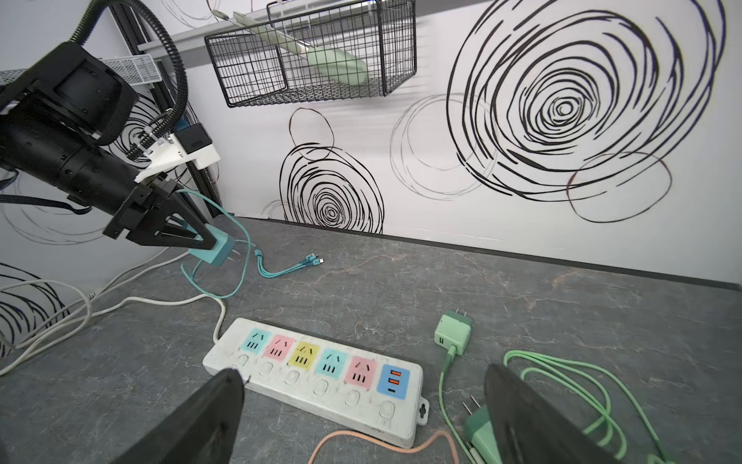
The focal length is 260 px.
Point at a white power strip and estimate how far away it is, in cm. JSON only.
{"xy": [351, 385], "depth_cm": 31.5}
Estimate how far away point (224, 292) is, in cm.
52.6
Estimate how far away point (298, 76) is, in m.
0.511
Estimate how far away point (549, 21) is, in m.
0.352
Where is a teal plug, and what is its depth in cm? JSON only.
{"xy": [215, 255], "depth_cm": 36.3}
